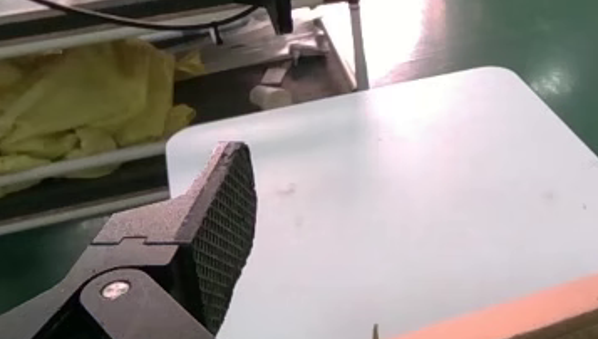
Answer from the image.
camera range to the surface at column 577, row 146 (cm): 100.3
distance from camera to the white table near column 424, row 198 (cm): 95.9
